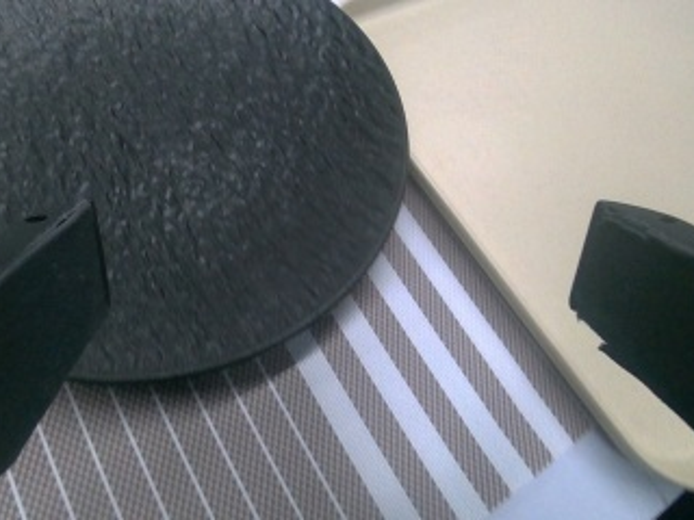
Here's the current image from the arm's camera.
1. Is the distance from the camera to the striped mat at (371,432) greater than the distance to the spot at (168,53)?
no
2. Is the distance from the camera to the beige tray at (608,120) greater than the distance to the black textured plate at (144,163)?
yes
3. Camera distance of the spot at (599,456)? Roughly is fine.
approx. 0.19 m
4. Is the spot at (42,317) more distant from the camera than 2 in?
yes
